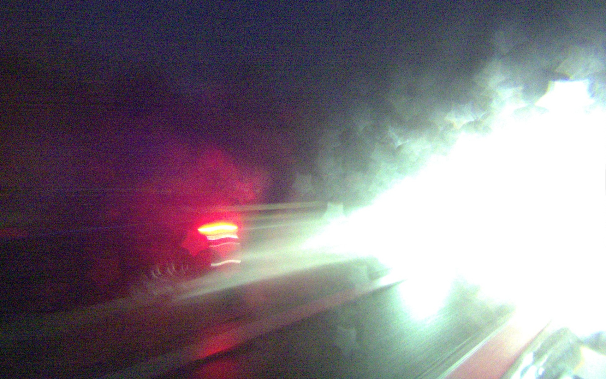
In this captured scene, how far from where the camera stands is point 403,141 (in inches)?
1698

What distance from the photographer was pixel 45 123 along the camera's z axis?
15657 mm

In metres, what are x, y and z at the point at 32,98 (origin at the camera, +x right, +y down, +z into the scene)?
(-13.21, -4.15, 15.54)

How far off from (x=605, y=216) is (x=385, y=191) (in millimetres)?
18995

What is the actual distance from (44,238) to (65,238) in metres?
0.20

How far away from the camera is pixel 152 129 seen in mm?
19087

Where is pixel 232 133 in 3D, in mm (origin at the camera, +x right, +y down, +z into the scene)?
(-4684, -3522, 22030)

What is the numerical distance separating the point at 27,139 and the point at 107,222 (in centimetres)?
1556

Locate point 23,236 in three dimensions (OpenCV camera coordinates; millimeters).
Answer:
(-2711, 481, 3087)

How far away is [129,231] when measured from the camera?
12.1ft

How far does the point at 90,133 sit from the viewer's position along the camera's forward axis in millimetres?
16641

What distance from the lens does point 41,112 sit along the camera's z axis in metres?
15.0

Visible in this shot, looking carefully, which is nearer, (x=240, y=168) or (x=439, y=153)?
(x=240, y=168)

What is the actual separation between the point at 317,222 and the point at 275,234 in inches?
157

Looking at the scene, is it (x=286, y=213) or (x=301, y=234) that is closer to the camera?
(x=301, y=234)

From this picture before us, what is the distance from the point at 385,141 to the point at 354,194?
15598 millimetres

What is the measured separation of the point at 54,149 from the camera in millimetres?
15982

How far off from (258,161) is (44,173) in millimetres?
12124

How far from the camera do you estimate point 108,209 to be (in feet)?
12.5

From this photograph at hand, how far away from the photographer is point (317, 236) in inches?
378

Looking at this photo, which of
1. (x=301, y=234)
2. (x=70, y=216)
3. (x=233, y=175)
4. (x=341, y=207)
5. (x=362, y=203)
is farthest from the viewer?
(x=362, y=203)

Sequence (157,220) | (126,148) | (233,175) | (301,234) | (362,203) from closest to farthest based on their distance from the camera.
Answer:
(157,220), (301,234), (126,148), (233,175), (362,203)

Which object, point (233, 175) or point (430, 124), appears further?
point (430, 124)
